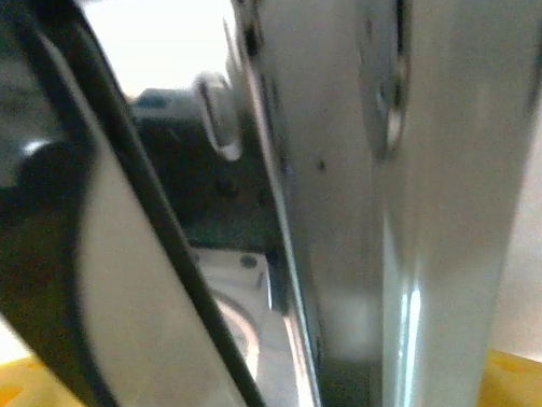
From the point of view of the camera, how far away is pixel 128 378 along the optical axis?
6.2cm

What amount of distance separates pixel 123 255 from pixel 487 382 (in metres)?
0.07

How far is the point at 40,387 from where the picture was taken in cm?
6.9

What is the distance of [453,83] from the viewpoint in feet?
0.13

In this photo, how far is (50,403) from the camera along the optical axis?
0.225 ft

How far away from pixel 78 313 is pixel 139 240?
14 mm

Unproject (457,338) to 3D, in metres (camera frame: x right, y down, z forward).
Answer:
(0.024, 0.017, 0.053)

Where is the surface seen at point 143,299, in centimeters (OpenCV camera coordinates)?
(-1.7, 1.3, 5.5)

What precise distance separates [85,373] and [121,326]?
0.034 feet

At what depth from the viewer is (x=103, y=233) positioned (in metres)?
0.05

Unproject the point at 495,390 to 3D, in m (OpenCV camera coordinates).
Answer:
(0.039, 0.033, 0.072)

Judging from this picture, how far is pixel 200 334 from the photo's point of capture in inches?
2.36

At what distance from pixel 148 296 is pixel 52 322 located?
0.01m

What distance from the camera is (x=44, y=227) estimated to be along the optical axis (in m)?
0.05

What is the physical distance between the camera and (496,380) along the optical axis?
7.3cm

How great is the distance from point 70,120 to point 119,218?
0.01 m

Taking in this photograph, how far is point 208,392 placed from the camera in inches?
2.51
